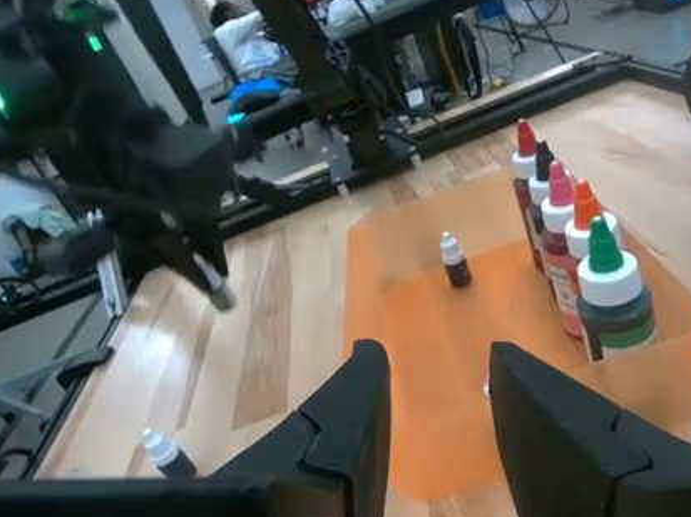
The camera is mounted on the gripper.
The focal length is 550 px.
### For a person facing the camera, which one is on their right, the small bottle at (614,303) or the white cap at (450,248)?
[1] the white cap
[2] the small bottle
1

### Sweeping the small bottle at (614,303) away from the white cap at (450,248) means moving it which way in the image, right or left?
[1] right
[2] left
1

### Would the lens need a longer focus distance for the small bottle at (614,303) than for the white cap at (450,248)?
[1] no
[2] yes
1

